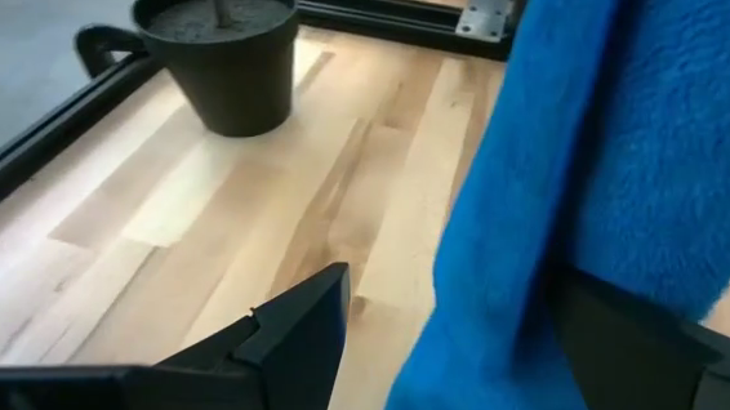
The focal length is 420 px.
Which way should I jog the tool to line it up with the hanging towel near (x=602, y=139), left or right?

Right.

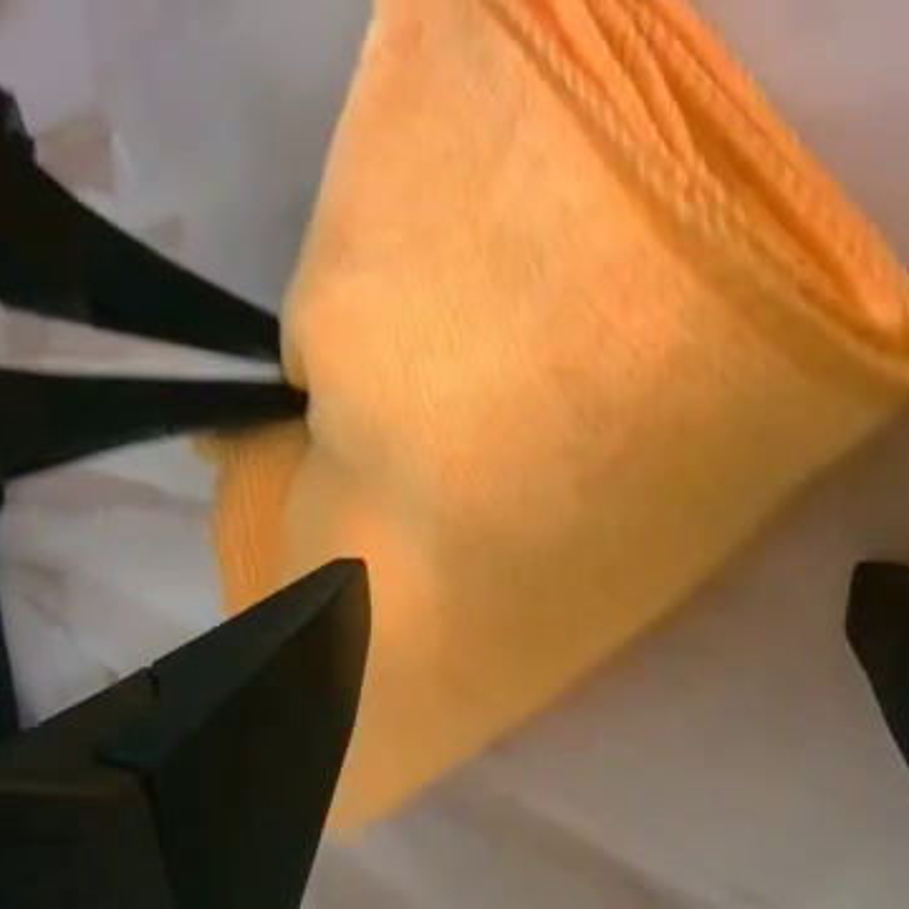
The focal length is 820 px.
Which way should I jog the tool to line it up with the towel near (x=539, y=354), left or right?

Left.

